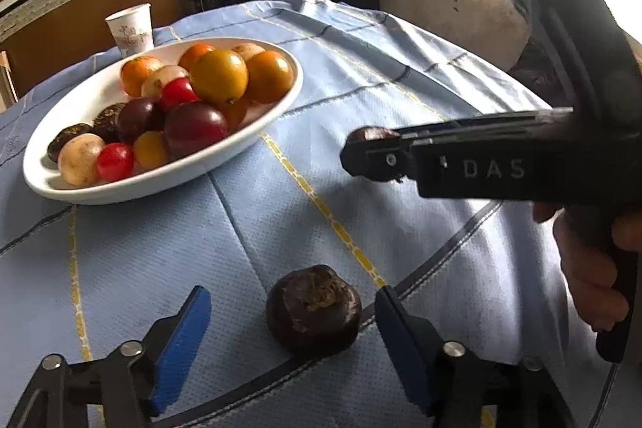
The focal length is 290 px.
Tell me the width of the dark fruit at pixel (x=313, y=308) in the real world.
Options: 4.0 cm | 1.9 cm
4.0 cm
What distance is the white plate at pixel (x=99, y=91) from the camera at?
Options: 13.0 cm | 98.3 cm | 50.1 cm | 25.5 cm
25.5 cm
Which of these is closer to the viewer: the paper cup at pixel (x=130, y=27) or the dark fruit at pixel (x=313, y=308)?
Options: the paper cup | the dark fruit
the dark fruit
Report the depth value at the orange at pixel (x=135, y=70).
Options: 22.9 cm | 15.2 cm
22.9 cm
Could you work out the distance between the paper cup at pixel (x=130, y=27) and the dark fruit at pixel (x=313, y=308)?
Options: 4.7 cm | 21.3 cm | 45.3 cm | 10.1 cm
45.3 cm
